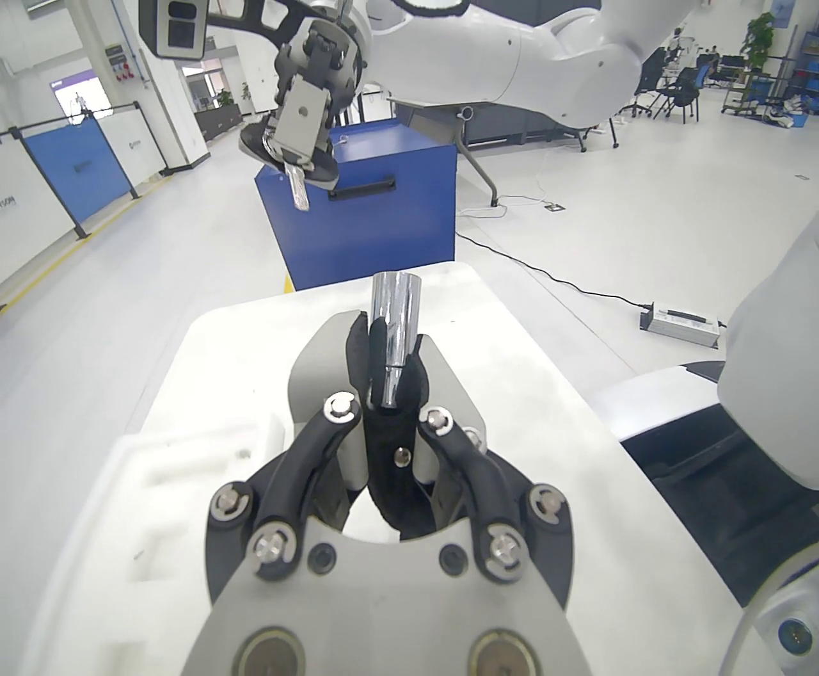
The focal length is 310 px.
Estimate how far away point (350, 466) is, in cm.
8.9
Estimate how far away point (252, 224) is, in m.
2.721
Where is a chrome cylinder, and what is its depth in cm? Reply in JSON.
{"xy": [397, 292], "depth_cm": 11.5}
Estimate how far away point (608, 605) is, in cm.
23.0
